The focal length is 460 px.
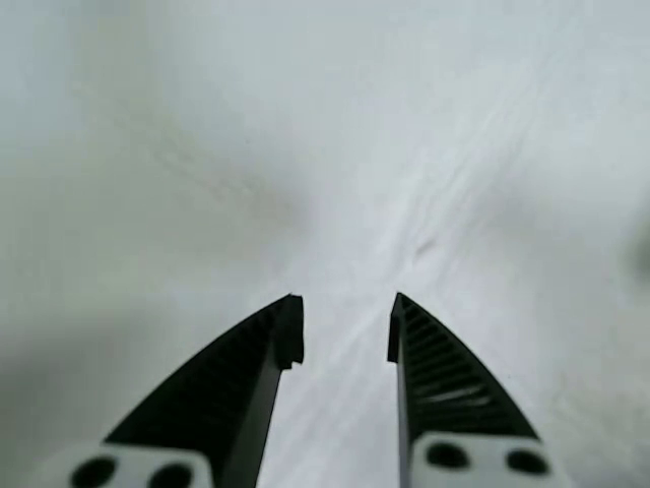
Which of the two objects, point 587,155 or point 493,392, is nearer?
point 493,392

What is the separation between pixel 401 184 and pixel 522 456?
0.437ft

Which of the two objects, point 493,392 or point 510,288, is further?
point 510,288

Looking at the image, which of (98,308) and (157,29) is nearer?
(98,308)

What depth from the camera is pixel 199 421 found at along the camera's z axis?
0.281 ft

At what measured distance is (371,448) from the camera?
0.563ft

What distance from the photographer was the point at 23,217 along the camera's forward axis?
0.181m

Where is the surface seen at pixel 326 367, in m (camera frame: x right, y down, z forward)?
(0.000, 0.048, 0.176)

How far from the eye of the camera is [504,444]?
0.251ft

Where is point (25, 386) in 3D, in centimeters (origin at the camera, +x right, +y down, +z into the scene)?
(-11.0, 5.3, 16.8)

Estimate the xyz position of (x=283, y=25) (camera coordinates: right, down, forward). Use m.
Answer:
(-0.019, -0.098, 0.207)

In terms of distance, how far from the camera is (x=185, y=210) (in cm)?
18.5

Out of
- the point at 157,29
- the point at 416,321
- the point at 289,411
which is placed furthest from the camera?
the point at 157,29

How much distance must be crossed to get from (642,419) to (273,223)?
0.544 ft

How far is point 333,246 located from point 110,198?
0.301 feet

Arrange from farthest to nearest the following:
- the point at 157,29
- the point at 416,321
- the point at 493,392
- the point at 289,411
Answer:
the point at 157,29, the point at 289,411, the point at 416,321, the point at 493,392

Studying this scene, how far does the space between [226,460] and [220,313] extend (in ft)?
0.341

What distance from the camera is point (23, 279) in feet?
0.577

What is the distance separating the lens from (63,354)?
17.1 centimetres

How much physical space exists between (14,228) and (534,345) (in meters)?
0.210

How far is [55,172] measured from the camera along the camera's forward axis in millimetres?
185

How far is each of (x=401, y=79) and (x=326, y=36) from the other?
0.039 metres

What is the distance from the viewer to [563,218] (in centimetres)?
19.6
